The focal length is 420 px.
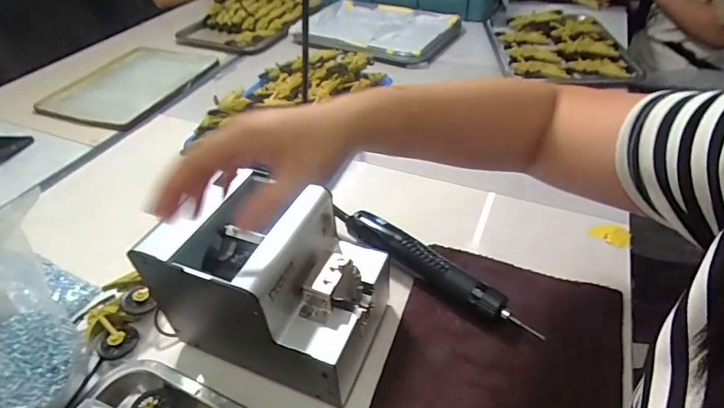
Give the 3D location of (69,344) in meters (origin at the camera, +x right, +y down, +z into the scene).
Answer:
(-0.249, 0.120, 0.357)

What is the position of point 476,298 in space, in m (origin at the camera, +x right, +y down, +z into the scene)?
(0.113, 0.093, 0.414)

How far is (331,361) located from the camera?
32.6cm

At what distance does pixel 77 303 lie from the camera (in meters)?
0.469

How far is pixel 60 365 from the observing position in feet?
1.131

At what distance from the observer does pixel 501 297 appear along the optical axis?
415 millimetres

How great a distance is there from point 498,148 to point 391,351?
0.217 m

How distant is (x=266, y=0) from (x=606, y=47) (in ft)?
2.815

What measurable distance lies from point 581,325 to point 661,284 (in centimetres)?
59.9

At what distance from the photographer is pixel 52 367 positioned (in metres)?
0.341

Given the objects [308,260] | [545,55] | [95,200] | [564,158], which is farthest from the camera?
[545,55]

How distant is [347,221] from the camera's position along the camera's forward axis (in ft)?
1.671

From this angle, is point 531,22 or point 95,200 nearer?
point 95,200

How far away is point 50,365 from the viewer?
1.121 ft

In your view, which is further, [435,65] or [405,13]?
[405,13]

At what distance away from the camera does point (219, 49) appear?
1.038 metres

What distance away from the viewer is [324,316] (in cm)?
35.6

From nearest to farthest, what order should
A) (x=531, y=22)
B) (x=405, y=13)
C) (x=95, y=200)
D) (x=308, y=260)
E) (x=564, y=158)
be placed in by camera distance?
1. (x=564, y=158)
2. (x=308, y=260)
3. (x=95, y=200)
4. (x=531, y=22)
5. (x=405, y=13)

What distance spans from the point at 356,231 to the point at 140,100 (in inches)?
23.40

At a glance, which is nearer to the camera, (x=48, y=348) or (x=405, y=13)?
(x=48, y=348)

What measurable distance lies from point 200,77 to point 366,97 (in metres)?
0.717

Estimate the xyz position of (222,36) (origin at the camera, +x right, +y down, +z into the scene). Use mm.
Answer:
(-339, -406, 1016)

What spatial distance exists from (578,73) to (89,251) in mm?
914
